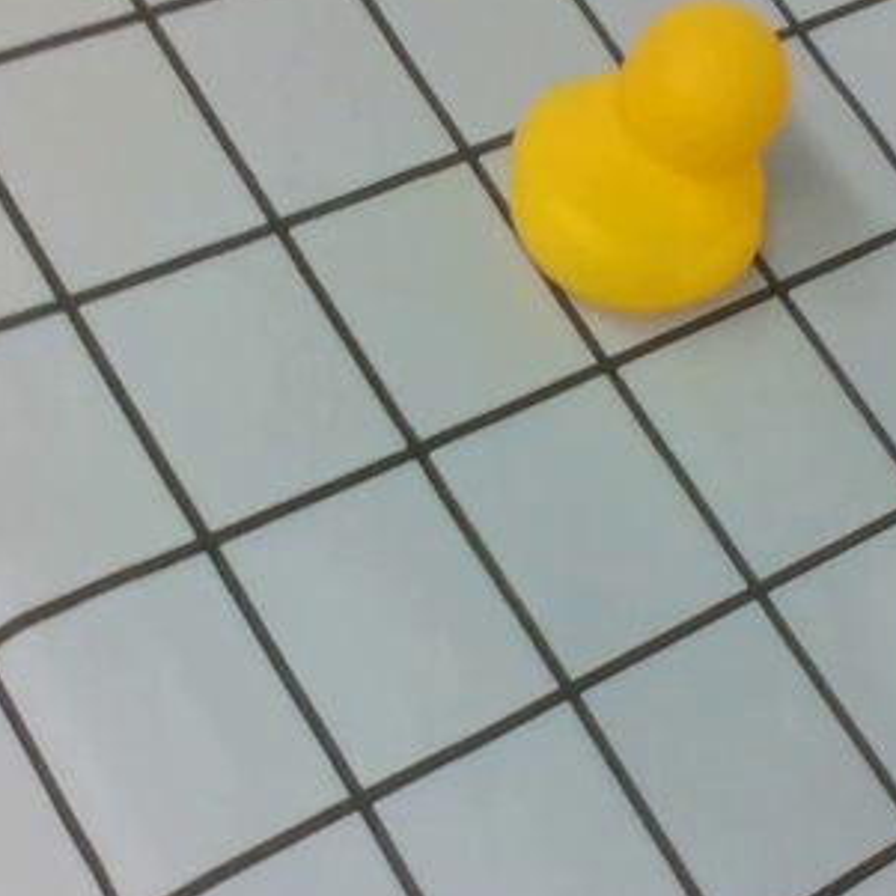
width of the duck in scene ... 4.4 centimetres.
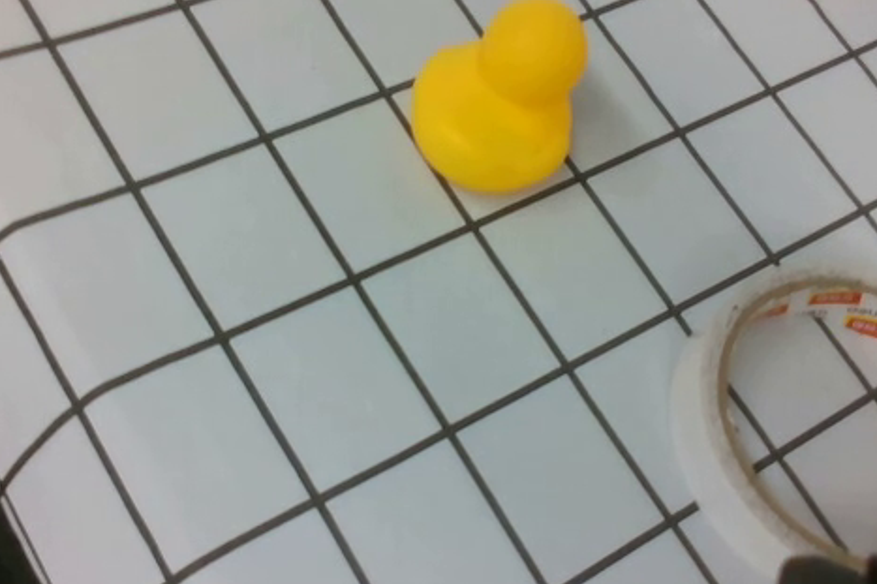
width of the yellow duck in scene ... 4.4 centimetres.
